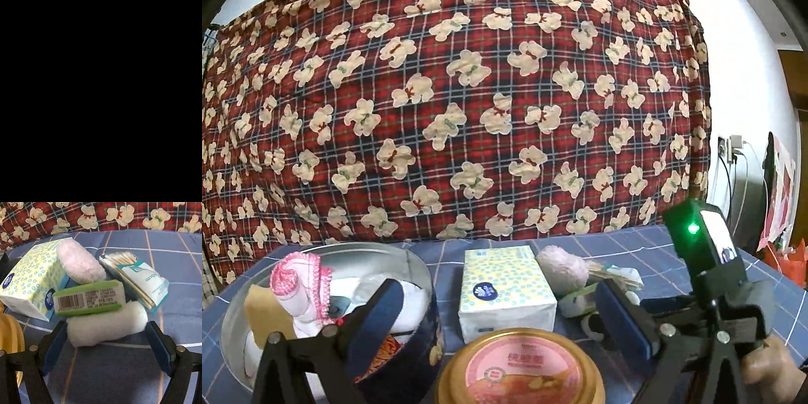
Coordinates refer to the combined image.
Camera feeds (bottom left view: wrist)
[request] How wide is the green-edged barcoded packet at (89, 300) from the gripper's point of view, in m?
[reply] 0.027 metres
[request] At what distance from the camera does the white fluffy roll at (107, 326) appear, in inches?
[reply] 4.3 inches
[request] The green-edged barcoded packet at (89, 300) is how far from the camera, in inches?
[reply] 4.3 inches
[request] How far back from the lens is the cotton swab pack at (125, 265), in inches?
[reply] 5.6 inches
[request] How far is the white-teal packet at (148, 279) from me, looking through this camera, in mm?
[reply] 117 millimetres
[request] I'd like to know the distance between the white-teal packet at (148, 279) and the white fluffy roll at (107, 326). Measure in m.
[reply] 0.059 metres
